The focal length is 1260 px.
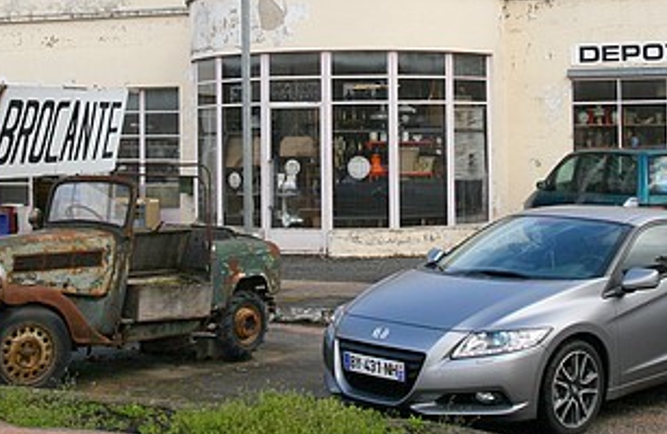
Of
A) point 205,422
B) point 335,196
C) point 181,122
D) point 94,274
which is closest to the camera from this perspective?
point 205,422

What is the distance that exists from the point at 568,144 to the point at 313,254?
17.8 ft

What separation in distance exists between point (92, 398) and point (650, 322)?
4005 mm

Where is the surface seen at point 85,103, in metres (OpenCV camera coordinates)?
(-2.26, -1.04, 11.52)

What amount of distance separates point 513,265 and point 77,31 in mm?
17793

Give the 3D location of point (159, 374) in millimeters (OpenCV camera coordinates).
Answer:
(-1502, 1359, 11068)

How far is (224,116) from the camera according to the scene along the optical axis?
20.6 metres

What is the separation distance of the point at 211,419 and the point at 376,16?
12935 millimetres

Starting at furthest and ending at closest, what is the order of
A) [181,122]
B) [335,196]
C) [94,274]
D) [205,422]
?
[181,122] → [335,196] → [94,274] → [205,422]

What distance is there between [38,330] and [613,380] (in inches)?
172

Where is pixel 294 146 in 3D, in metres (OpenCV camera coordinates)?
(-0.63, -1.14, 20.21)

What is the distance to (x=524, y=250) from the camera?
31.1 ft

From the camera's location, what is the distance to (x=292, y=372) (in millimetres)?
11056

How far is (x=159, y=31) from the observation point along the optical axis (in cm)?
2475

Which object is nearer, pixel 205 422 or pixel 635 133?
pixel 205 422

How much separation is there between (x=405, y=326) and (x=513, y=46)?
15.0 meters

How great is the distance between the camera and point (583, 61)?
880 inches

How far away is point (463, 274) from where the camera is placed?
367 inches

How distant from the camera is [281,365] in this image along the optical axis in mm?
11427

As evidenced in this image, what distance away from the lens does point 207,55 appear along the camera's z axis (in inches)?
820

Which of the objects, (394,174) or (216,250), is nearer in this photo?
(216,250)

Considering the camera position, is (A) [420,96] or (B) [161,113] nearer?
(A) [420,96]

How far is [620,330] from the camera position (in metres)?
8.67
